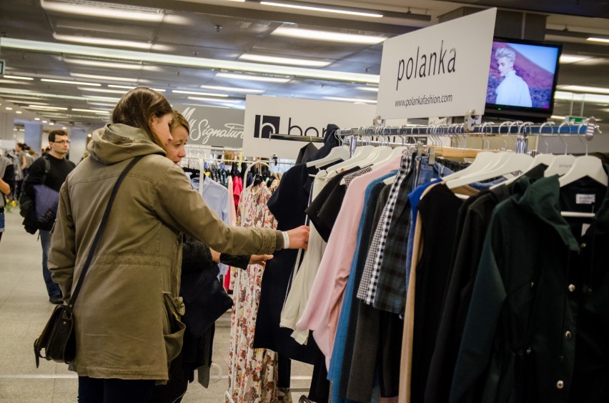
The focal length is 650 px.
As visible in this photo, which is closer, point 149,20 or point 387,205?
point 387,205

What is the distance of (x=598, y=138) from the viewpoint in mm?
8656

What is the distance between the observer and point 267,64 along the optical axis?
12242 mm

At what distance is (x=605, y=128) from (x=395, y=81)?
10.0 meters

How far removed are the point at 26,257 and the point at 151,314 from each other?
344 inches

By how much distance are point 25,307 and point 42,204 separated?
1170 mm

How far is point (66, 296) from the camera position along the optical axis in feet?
7.94

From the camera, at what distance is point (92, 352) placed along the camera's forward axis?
2205 millimetres

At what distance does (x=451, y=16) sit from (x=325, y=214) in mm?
5694

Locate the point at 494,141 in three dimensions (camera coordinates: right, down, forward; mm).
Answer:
(1428, -449, 4910)

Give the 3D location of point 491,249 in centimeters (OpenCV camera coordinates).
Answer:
(47, 12, 166)

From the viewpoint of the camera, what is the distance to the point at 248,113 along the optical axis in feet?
14.5

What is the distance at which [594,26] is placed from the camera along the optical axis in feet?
26.1

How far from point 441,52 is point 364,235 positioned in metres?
0.84

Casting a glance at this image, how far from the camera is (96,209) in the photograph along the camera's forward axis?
2.22 metres

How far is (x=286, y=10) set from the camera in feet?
26.4

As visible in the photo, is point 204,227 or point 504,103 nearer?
point 204,227

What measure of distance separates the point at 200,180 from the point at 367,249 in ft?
8.82

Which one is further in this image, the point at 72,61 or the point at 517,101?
the point at 72,61

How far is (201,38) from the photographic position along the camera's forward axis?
10.1 m

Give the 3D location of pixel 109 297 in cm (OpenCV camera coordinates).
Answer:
(-65, 32, 218)

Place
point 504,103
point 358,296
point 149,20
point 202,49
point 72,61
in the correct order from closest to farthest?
point 358,296, point 504,103, point 149,20, point 202,49, point 72,61

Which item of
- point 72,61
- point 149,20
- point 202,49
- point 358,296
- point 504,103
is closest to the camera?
point 358,296
